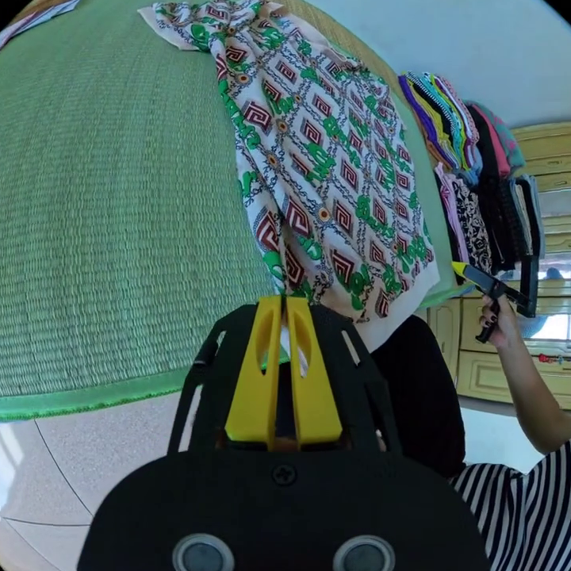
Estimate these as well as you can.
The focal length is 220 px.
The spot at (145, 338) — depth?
6.5 inches
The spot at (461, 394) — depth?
59.1 inches
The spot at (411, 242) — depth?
19.6 inches
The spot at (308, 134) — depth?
13.1 inches
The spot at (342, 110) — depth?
16.1 inches
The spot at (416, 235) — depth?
20.8 inches
